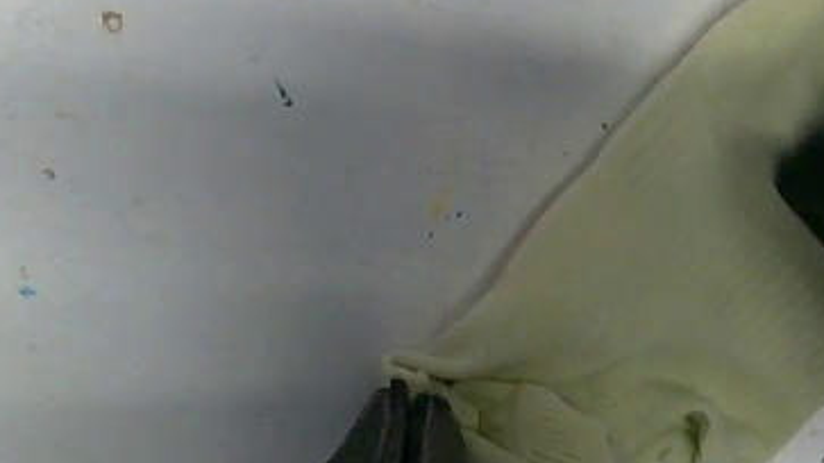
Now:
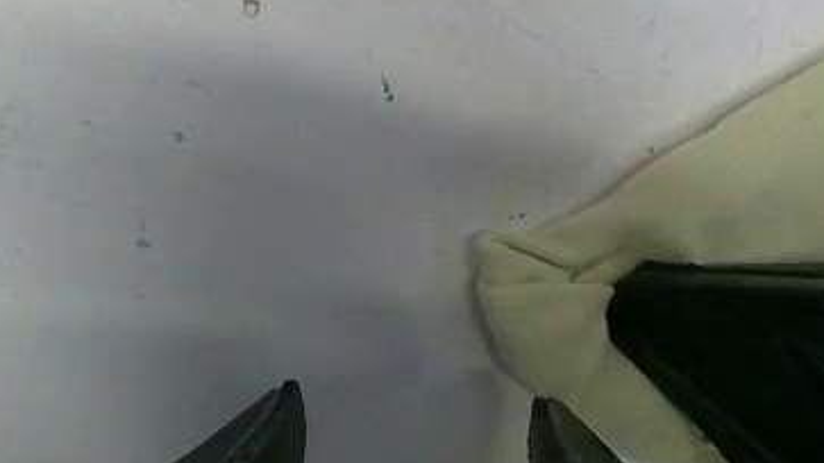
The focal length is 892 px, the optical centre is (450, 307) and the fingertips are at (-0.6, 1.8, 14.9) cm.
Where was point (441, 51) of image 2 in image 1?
[343, 43]
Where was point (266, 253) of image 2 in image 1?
[170, 286]
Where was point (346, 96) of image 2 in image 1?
[236, 107]
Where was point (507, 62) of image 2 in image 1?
[422, 47]
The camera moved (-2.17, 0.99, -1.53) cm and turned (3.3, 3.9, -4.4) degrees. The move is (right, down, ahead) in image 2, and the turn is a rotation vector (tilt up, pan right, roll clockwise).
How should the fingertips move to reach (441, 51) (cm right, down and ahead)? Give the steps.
In image 1: (343, 43)
Lens distortion: small
With the camera's turn undone = (343, 43) rotated by (-3.3, -3.9, 4.4) degrees = (302, 86)
Disparity in x = 302 − 441 = -139 px
Pixels from centre = 302 − 450 = -148 px
Depth = (focal length × move right − pixels from centre × move ahead) / disparity = (892 × (-2.17) − (-148) × (-1.53)) / (-139) = (-1935.64 − 226.44) / (-139) = -2162.08 / (-139) = 15.6 cm
Right of the camera = (x − centre x) × depth / focal length = (441 − 450) × 15.6 / 892 = -0.2 cm
Down from the camera = (y − centre y) × depth / focal length = (51 − 307) × 15.6 / 892 = -4.5 cm
From the fingertips = (right, down, depth) − fingertips = (-0.2, -4.5, 15.6) − (-0.6, 1.8, 14.9) = (0.4, -6.3, 0.7) cm
Between the fingers? no
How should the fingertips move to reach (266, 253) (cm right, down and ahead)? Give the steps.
In image 1: (170, 286)
Lens distortion: small
With the camera's turn undone = (170, 286) rotated by (-3.3, -3.9, 4.4) degrees = (102, 313)
Disparity in x = 102 − 266 = -164 px
Pixels from centre = 102 − 450 = -348 px
Depth = (focal length × move right − pixels from centre × move ahead) / disparity = (892 × (-2.17) − (-348) × (-1.53)) / (-164) = (-1935.64 − 532.44) / (-164) = -2468.08 / (-164) = 15.0 cm
Right of the camera = (x − centre x) × depth / focal length = (266 − 450) × 15.0 / 892 = -3.1 cm
Down from the camera = (y − centre y) × depth / focal length = (253 − 307) × 15.0 / 892 = -0.9 cm
From the fingertips = (right, down, depth) − fingertips = (-3.1, -0.9, 15.0) − (-0.6, 1.8, 14.9) = (-2.5, -2.7, 0.1) cm
Between the fingers? no
